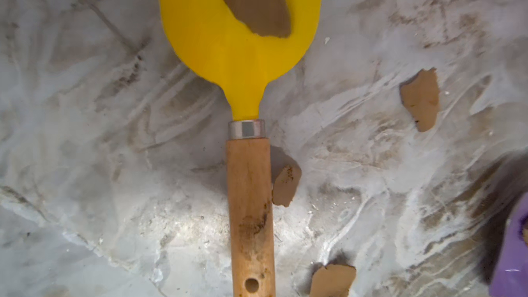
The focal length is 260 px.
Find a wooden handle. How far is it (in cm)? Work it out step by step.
Location: (248, 153)
Endpoints: (230, 226), (272, 225)
Size in the image = sqrt((272 - 230)^2 + (226 - 225)^2) = 42 px
Actual size: about 2.0 cm
Distance = focal length * actual size / size in the image = 260 * 2.0 / 42 = 12.4 cm
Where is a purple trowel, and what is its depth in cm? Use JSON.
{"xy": [523, 262], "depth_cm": 16.5}
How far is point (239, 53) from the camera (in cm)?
12.3
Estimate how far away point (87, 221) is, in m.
0.139
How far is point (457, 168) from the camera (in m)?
0.159
